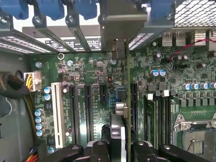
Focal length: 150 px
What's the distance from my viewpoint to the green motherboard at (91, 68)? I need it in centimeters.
20.3 cm.
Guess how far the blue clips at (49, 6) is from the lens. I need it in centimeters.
7.9 cm.
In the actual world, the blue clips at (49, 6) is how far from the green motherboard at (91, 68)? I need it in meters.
0.126 m.
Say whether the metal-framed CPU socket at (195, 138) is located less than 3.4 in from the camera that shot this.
Nope.
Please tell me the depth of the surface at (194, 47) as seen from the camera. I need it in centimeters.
18.8 cm.
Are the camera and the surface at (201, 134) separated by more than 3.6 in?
Yep.
